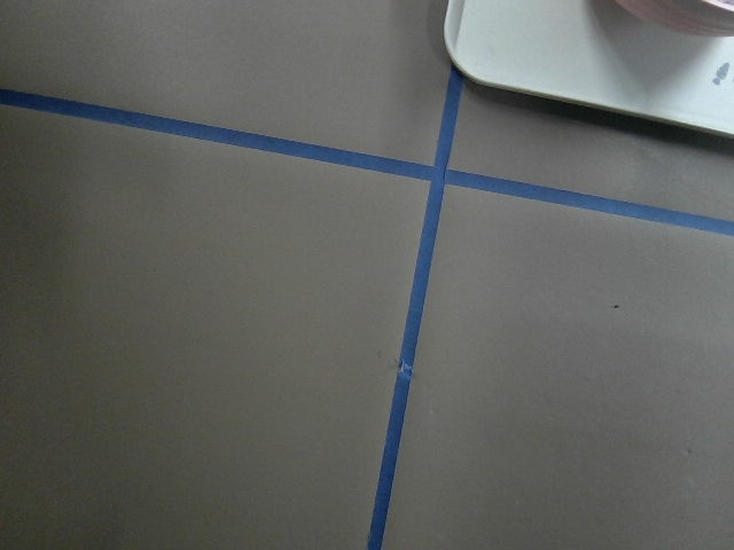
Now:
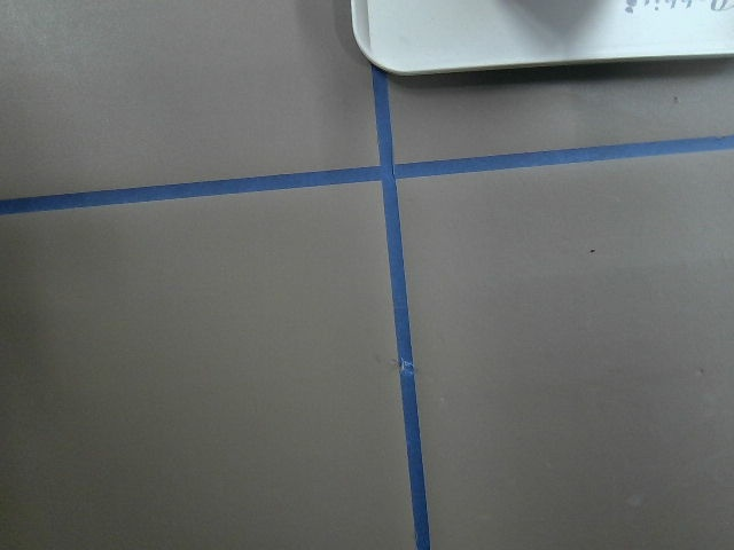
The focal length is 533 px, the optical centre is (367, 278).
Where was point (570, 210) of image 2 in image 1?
[606, 260]
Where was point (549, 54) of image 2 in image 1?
[628, 103]
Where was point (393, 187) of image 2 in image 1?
[441, 191]
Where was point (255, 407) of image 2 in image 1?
[246, 368]
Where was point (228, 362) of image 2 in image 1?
[233, 317]
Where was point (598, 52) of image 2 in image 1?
[675, 114]
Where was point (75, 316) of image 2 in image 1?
[94, 232]
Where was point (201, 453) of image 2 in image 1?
[181, 398]
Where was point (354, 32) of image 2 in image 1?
[445, 28]
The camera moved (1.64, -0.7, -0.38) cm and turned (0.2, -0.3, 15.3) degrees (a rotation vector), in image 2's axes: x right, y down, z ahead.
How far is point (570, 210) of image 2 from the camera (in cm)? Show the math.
Same point in image 1: (606, 260)
Lens distortion: small
With the camera's turn undone = (606, 260) rotated by (-0.2, 0.3, -15.3) degrees = (596, 199)
Disparity in x = 596 - 570 = 26 px
Pixels from centre = 596 - 367 = 229 px
Depth = (focal length * move right - pixels from centre * move ahead) / disparity = (533 * 1.64 - 229 * (-0.38)) / 26 = (874.12 - (-87.02)) / 26 = 961.14 / 26 = 37.0 cm
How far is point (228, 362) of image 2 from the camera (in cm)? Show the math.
Same point in image 1: (233, 317)
Lens distortion: small
With the camera's turn undone = (233, 317) rotated by (-0.2, 0.3, -15.3) degrees = (251, 352)
Disparity in x = 251 - 228 = 23 px
Pixels from centre = 251 - 367 = -116 px
Depth = (focal length * move right - pixels from centre * move ahead) / disparity = (533 * 1.64 - (-116) * (-0.38)) / 23 = (874.12 - 44.08) / 23 = 830.04 / 23 = 36.1 cm
